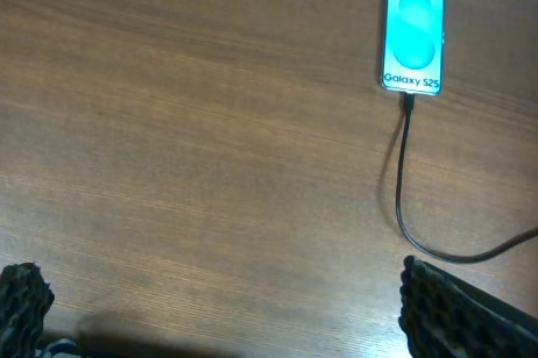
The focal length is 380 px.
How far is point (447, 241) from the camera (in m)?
0.415
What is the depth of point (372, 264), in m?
0.404
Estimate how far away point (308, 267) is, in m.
0.397
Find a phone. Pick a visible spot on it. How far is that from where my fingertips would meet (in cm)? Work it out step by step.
Where the fingertips would meet: at (224, 282), depth ≈ 9.5 cm
Phone: at (415, 19), depth ≈ 43.5 cm
Forward = object depth - fingertip depth = 43.5 - 9.5 = 34.0 cm
Right of the fingertips ≈ 21.8 cm
Down from the fingertips ≈ -18.4 cm
Distance = sqrt(forward^2 + right^2 + down^2) = sqrt(34.0^2 + 21.8^2 + (-18.4)^2) = 44.4 cm
